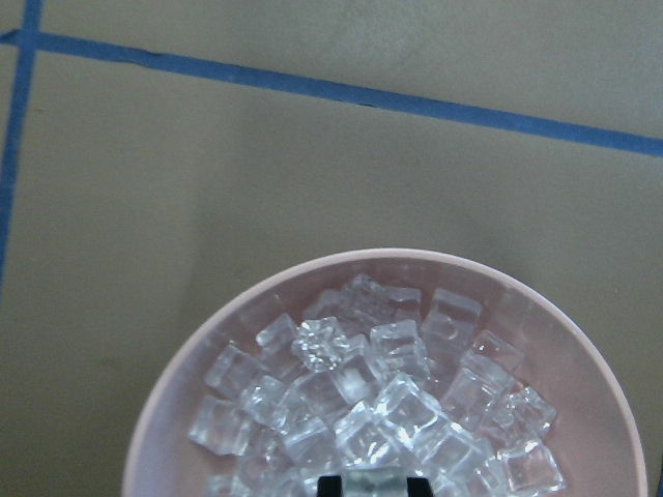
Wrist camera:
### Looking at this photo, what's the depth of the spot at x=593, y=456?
~20.7 centimeters

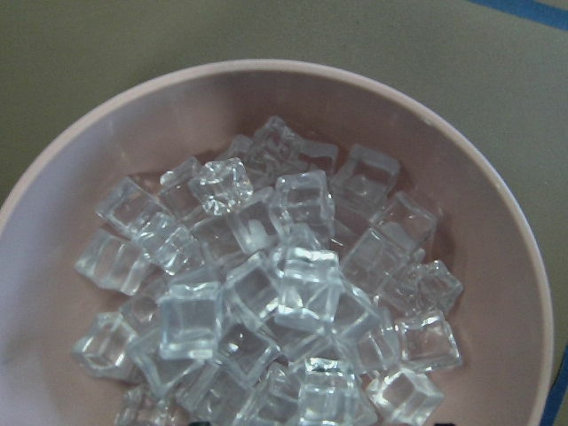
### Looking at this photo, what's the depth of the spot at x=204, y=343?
~14.7 centimeters

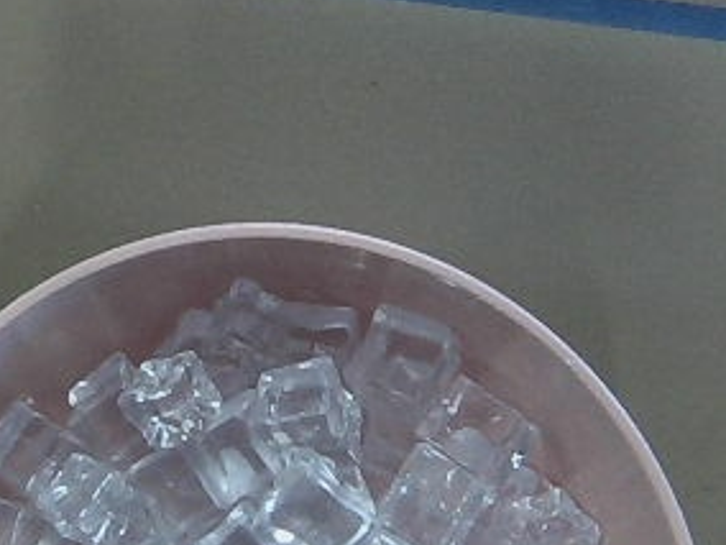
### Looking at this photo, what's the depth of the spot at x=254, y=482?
~31.5 centimeters

